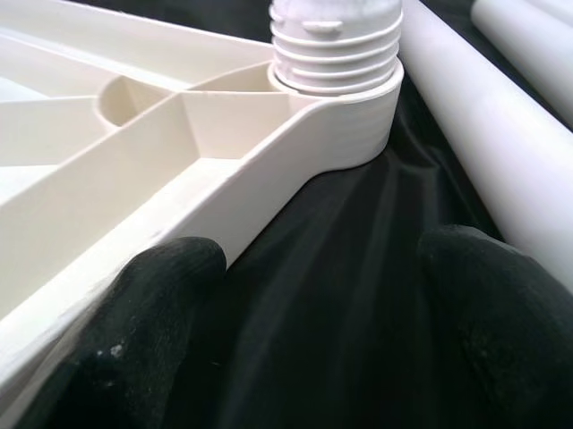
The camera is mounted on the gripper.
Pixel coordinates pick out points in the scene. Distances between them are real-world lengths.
Please compute the straight-line distance between pixel (445, 238) and pixel (256, 148).

0.060 metres.

Please compute the straight-line distance between pixel (88, 253) and pixel (271, 79).

0.107 metres.

Please compute the straight-line distance between pixel (250, 359) and pixel (47, 288).

0.079 metres.

Give me the depth of pixel (271, 79).

0.157 metres.

